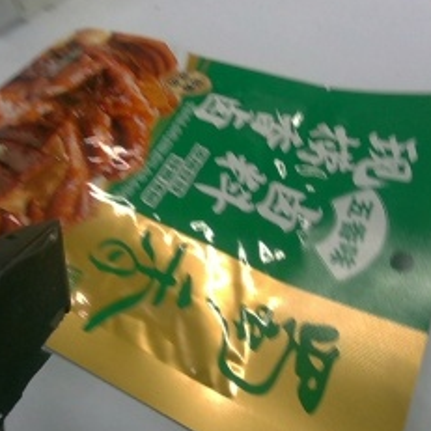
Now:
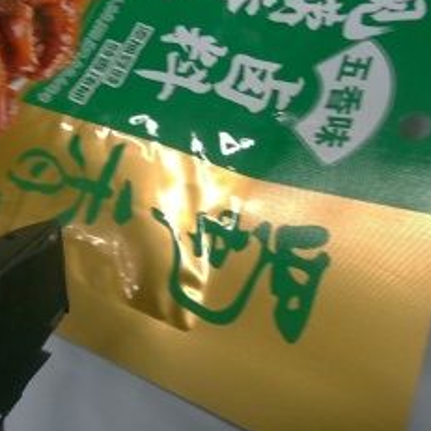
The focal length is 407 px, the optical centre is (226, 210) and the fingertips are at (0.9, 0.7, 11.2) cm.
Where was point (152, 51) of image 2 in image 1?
[208, 170]
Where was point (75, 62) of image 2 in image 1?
[146, 170]
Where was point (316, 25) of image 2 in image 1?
[333, 169]
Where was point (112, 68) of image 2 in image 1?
[176, 179]
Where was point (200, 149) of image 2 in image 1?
[244, 255]
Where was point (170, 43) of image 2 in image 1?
[223, 166]
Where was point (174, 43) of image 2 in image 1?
[226, 167]
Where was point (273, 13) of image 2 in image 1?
[301, 153]
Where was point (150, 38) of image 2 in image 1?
[207, 159]
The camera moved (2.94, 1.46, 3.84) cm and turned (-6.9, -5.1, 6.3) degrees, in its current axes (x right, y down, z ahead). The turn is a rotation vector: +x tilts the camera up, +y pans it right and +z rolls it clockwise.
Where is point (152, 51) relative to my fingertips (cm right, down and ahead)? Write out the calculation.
Same point in image 1: (208, 170)
Lens distortion: small
Without the rotation = (208, 170) rotated by (6.9, 5.1, -6.3) degrees = (237, 120)
Disparity in x = 237 - 152 = 85 px
Pixels from centre = 237 - 226 = 11 px
Depth = (focal length * move right - pixels from centre * move ahead) / disparity = (407 * 2.94 - 11 * 3.84) / 85 = (1196.58 - 42.24) / 85 = 1154.34 / 85 = 13.6 cm
Right of the camera = (x - centre x) * depth / focal length = (152 - 226) * 13.6 / 407 = -2.5 cm
Down from the camera = (y - centre y) * depth / focal length = (51 - 210) * 13.6 / 407 = -5.3 cm
From the fingertips = (right, down, depth) - fingertips = (-2.5, -5.3, 13.6) - (0.9, 0.7, 11.2) = (-3.4, -6.0, 2.4) cm
Would the fingertips close on that exact spot? no
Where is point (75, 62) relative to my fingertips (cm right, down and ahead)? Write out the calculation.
Same point in image 1: (146, 170)
Lens distortion: small
Without the rotation = (146, 170) rotated by (6.9, 5.1, -6.3) degrees = (175, 128)
Disparity in x = 175 - 75 = 100 px
Pixels from centre = 175 - 226 = -51 px
Depth = (focal length * move right - pixels from centre * move ahead) / disparity = (407 * 2.94 - (-51) * 3.84) / 100 = (1196.58 - (-195.84)) / 100 = 1392.42 / 100 = 13.9 cm
Right of the camera = (x - centre x) * depth / focal length = (75 - 226) * 13.9 / 407 = -5.2 cm
Down from the camera = (y - centre y) * depth / focal length = (62 - 210) * 13.9 / 407 = -5.1 cm
From the fingertips = (right, down, depth) - fingertips = (-5.2, -5.1, 13.9) - (0.9, 0.7, 11.2) = (-6.1, -5.8, 2.7) cm
Would the fingertips close on that exact spot? no
